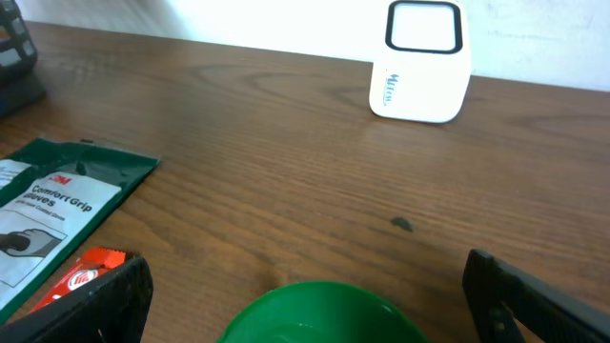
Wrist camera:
The lateral shift required before the jaws line up with the red packet is 0.12 m to the left.
From the end effector fingertips to the green lid it is 0.01 m.
The red packet has a depth from the camera of 0.19 m.
